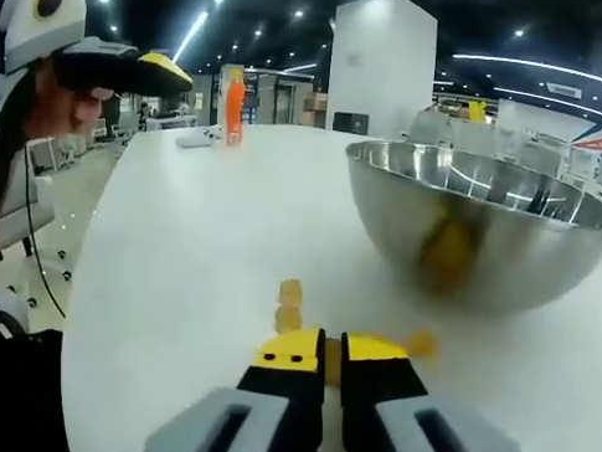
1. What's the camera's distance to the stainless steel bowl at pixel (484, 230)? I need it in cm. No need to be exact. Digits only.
8
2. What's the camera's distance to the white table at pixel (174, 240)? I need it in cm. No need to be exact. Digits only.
22
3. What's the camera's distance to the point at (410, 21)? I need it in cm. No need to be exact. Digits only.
233
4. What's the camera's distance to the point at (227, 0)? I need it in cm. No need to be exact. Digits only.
276
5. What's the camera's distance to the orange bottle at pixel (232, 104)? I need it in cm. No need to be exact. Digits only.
68
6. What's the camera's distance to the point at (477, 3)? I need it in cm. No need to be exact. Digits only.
183
